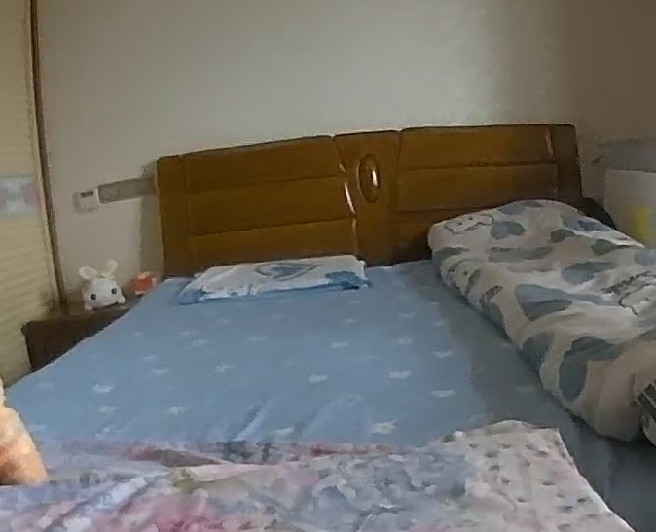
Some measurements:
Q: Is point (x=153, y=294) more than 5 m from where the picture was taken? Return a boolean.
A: False
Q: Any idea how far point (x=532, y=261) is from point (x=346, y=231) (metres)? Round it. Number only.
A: 0.9
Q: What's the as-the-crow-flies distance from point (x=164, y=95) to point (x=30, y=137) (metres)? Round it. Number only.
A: 0.7
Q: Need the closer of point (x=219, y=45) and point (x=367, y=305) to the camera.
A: point (x=367, y=305)
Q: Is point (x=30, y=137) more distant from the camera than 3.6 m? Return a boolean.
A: False
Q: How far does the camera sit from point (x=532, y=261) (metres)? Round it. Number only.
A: 1.7
